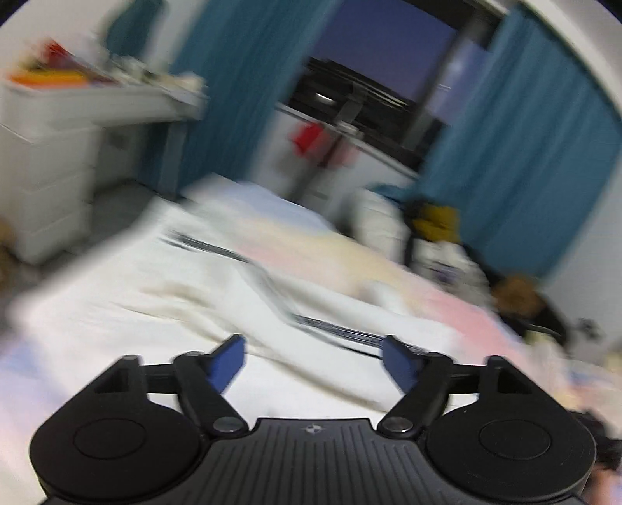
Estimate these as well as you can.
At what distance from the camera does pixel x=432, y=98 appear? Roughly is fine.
63 in
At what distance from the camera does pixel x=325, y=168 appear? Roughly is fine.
60 in
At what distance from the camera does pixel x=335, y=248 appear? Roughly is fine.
30 in
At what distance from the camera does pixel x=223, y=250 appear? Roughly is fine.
21 in
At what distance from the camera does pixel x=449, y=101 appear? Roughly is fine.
62 in
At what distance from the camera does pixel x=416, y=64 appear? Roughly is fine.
60 in
